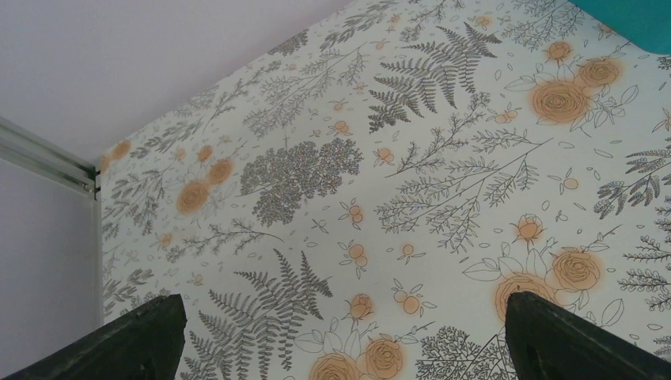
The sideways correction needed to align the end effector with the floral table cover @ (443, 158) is 88 mm to the right.
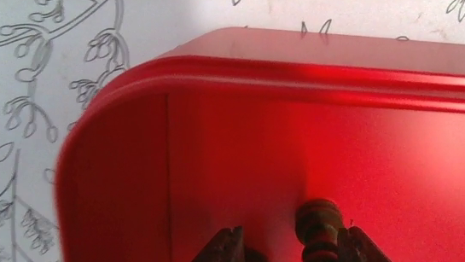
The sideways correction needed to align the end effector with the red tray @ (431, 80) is 20 mm to the right.
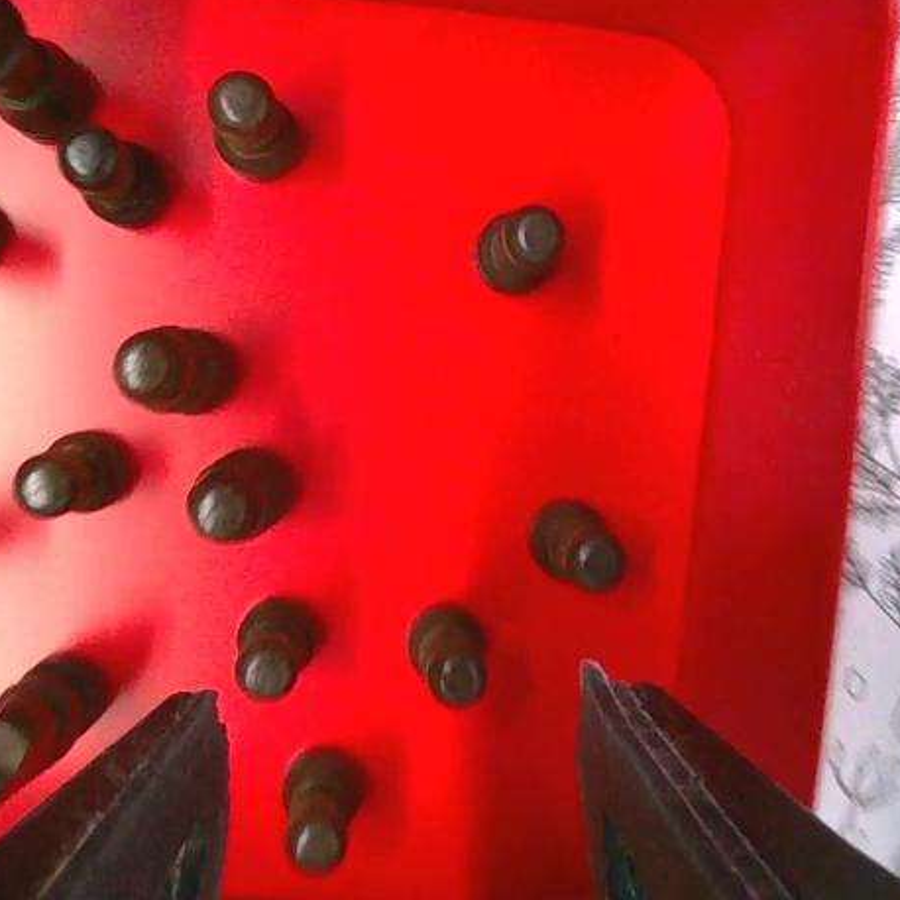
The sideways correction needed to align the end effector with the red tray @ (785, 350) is 60 mm to the right.
